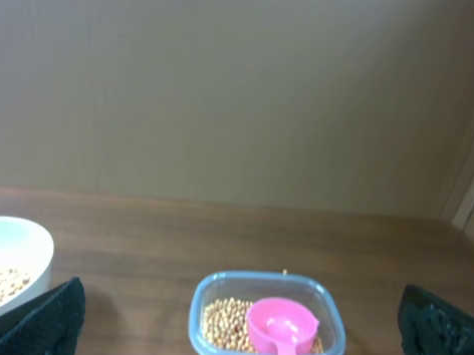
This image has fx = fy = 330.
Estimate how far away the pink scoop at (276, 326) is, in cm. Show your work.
True size ≈ 7.3 cm
Opposite edges: (247, 316), (313, 340)
Size in the image = √((313 - 247)² + (340 - 316)²) = 70 px
Depth = focal length × true size / size in the image = 330 × 7.3 / 70 = 34.4 cm
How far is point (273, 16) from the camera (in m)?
0.54
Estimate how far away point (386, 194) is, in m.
0.71
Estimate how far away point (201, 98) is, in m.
0.60
